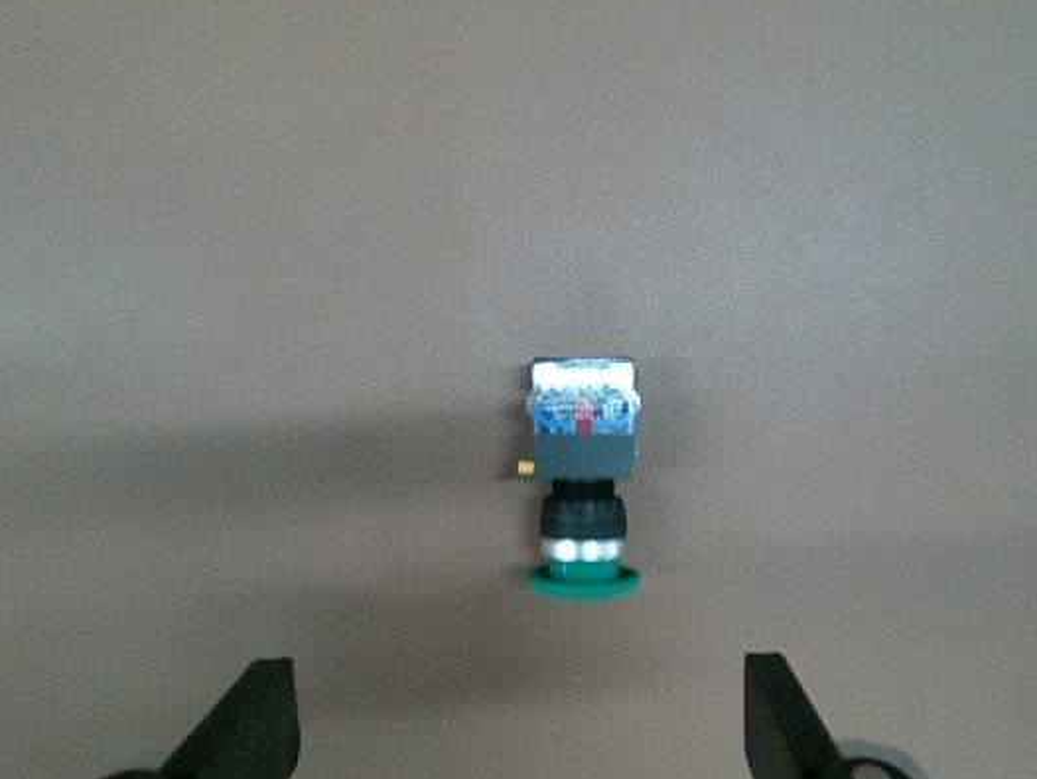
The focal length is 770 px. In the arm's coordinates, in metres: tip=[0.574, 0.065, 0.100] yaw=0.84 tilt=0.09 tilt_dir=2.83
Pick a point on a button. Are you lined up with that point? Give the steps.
Button: at (582, 488)
Spot straight below the gripper: (545, 562)
Offset right in the picture ≈ 0.012 m
Offset up in the picture ≈ 0.026 m
Picture right, in the arm's axes = (cos(yaw), sin(yaw)) = (cos(0.84), sin(0.84)) = (0.667, 0.745)
Picture up, in the arm's axes = (-sin(yaw), cos(yaw)) = (-0.745, 0.667)
Move = offset right × picture right + offset up × picture up = 0.012 × (0.667, 0.745) + 0.026 × (-0.745, 0.667) = (-0.011, 0.026) m
New position = tip + move = (0.574, 0.065) + (-0.011, 0.026) = (0.563, 0.091) m
Length of the move = √((-0.011)² + 0.026²) = 0.028 m
Lined up (within 0.02 m)? 0.028 ≥ 0.02, so no
